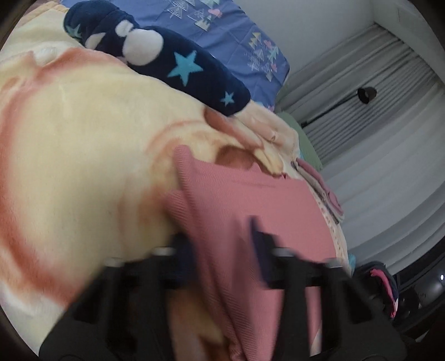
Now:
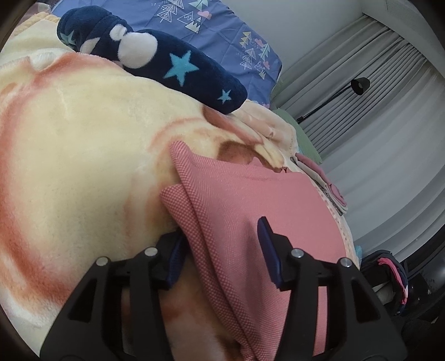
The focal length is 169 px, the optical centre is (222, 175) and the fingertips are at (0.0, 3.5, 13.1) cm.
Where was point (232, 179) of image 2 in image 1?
[230, 185]
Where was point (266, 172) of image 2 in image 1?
[265, 178]
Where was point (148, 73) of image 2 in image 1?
[152, 71]
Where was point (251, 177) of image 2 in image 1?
[249, 183]
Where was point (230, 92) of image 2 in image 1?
[233, 94]
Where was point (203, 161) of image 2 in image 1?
[203, 166]
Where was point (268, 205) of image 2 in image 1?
[265, 211]
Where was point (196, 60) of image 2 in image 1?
[201, 61]
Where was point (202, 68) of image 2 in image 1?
[207, 69]
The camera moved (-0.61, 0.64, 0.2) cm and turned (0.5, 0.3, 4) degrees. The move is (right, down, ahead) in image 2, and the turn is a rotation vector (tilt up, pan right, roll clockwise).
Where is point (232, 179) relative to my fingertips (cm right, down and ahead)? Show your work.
In image 1: (230, 185)
Lens distortion: small
Corrected for the turn = (230, 185) rotated by (-0.5, -0.3, -4) degrees = (230, 186)
Disparity in y = 186 - 179 = 7 px, too small to triangulate
Depth: about 15.7 cm
Right of the camera = (x - centre x) * depth / focal length = (232 - 222) * 15.7 / 169 = 0.9 cm
Down from the camera = (y - centre y) * depth / focal length = (179 - 175) * 15.7 / 169 = 0.4 cm
From the fingertips = (right, down, depth) - fingertips = (0.9, 0.4, 15.7) - (0.0, 3.5, 13.1) = (0.9, -3.1, 2.6) cm
Between the fingers? no
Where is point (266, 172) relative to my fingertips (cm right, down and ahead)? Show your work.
In image 1: (265, 178)
Lens distortion: small
Corrected for the turn = (265, 178) rotated by (-0.5, -0.3, -4) degrees = (264, 176)
Disparity in y = 176 - 172 = 4 px, too small to triangulate
Depth: about 22.1 cm
Right of the camera: about 5.9 cm
Down from the camera: about -0.3 cm
From the fingertips = (right, down, depth) - fingertips = (5.9, -0.3, 22.1) - (0.0, 3.5, 13.1) = (5.9, -3.8, 9.0) cm
Between the fingers? no
